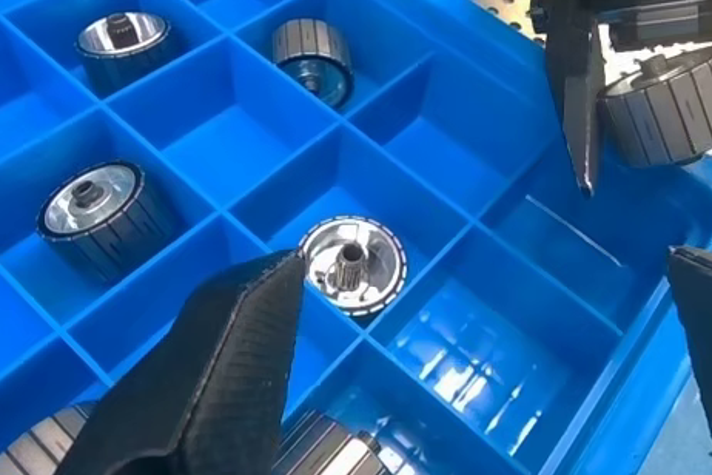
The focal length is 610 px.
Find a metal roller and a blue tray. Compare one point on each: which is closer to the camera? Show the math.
Metal roller: at (671, 111), depth ≈ 16.7 cm
Blue tray: at (523, 363), depth ≈ 20.6 cm
Compare the depths: 16.7 < 20.6
Closer to the camera: metal roller
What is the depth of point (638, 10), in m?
0.198
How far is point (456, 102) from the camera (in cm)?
24.1
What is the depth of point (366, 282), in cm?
19.6
